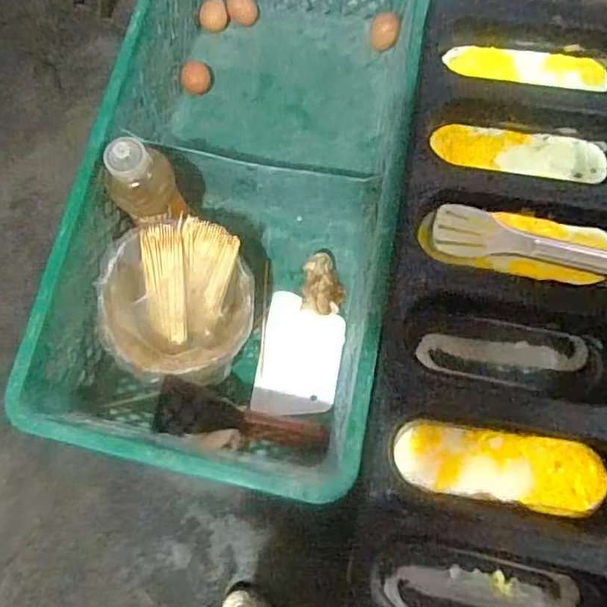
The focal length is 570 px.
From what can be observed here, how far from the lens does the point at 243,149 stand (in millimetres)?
764

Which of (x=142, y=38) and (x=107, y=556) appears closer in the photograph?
(x=142, y=38)

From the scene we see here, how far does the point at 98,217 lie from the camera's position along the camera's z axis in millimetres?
608

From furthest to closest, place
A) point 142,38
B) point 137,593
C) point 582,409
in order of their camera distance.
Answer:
point 137,593 → point 142,38 → point 582,409

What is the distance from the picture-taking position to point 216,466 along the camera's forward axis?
51.6 centimetres

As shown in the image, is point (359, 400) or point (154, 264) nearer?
point (359, 400)

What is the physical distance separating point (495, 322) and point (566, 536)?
17.2cm

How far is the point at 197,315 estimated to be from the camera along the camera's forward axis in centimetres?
66.8

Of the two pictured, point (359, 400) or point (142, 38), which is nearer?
point (359, 400)

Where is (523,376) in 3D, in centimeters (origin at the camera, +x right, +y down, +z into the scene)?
(18.9, 6.0, 51.7)

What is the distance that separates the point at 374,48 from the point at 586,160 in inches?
14.73

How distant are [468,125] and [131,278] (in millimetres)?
393

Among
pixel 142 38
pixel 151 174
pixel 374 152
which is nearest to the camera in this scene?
pixel 151 174

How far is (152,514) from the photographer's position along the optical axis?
45.97 inches

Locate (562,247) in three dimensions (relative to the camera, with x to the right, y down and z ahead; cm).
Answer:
(20.8, -4.8, 47.4)

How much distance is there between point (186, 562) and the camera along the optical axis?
1.16 m

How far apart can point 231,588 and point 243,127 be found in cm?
89.1

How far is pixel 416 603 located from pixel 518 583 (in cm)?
8.0

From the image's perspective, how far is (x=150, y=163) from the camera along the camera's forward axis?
21.60 inches

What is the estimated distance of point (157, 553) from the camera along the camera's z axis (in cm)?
115.1

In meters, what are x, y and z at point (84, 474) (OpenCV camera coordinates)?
(-0.460, 0.353, 1.201)

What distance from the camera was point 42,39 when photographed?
1431mm

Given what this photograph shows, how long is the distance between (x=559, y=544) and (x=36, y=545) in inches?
42.09
